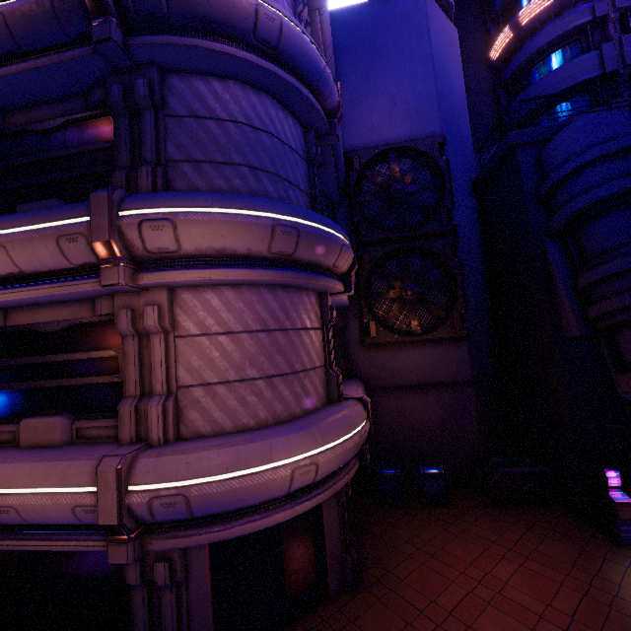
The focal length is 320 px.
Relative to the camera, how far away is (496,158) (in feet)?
41.8

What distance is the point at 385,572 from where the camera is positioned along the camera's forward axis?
27.8 feet

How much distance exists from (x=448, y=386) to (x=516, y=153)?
368 inches

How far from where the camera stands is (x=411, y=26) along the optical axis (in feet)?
47.2

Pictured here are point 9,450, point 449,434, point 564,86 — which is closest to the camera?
point 9,450

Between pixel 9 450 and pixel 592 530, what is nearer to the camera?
pixel 9 450

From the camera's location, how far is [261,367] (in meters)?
6.71

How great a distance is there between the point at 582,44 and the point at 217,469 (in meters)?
25.8

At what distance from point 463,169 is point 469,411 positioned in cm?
1111

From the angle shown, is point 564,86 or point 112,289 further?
point 564,86

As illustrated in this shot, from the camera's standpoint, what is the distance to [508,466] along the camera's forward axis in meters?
11.3

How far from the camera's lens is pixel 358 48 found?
14.7 meters

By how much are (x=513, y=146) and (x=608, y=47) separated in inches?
426

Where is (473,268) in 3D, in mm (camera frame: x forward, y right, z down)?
(14375, 7210, -2134)

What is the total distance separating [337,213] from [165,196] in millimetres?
9717

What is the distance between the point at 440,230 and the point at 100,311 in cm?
1178

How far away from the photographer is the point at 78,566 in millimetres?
6617

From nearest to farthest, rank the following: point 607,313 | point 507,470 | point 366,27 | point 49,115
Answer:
1. point 49,115
2. point 607,313
3. point 507,470
4. point 366,27

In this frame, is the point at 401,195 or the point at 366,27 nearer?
the point at 401,195

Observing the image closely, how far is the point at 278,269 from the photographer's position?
21.5ft

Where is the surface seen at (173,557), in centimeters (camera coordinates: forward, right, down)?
(580, -262, 445)

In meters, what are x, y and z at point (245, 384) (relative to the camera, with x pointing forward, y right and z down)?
(6.54, -1.46, 1.42)

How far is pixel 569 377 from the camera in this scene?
10.3 meters
